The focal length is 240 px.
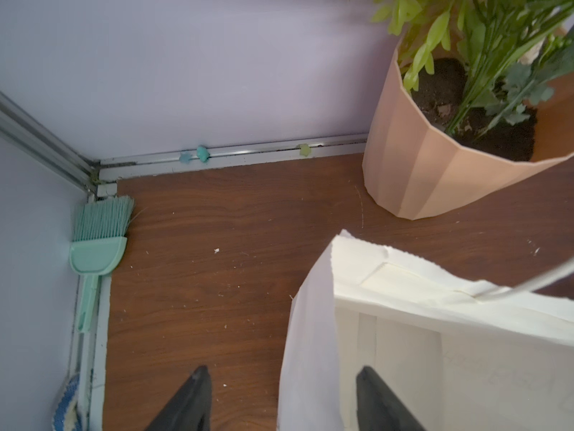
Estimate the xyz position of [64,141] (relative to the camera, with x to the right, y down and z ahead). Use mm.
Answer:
(-357, -111, 382)

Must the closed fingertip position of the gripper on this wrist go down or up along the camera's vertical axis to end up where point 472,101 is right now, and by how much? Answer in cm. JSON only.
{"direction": "up", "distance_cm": 15.7}

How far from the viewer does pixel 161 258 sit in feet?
1.213

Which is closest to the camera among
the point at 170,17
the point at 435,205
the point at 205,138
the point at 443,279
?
the point at 443,279

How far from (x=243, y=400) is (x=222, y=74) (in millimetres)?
400

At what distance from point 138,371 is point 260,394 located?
169 mm

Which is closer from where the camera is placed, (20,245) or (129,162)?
(20,245)

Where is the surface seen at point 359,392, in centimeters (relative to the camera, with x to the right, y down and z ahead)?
(2.6, 6.1, 8.6)

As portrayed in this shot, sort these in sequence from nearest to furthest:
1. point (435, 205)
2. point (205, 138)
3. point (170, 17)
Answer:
point (170, 17) < point (435, 205) < point (205, 138)

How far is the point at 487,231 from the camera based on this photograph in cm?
39.4

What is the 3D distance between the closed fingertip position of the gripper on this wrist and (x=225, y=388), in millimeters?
281

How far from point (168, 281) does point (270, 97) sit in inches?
11.83

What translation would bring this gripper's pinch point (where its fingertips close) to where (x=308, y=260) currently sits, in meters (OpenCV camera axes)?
(0.035, 0.012, 0.281)

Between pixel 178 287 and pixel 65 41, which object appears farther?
pixel 178 287

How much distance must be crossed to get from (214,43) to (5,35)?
20.6 centimetres

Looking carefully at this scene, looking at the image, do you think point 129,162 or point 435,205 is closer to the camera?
point 435,205

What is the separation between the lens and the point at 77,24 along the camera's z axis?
0.248 metres

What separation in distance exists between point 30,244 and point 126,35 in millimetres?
292

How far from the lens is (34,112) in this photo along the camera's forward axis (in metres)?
0.329

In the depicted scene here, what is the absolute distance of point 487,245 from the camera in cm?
38.6

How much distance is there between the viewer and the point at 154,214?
1.295ft

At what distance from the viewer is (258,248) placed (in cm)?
37.9

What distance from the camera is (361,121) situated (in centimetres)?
43.3

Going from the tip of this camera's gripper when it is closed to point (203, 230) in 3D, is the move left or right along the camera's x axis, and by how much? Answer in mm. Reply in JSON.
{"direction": "left", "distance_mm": 133}

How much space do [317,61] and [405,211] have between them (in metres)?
0.232

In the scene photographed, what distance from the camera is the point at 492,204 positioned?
410 millimetres

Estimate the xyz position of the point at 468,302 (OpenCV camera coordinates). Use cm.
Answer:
(8.7, 3.9, 11.6)
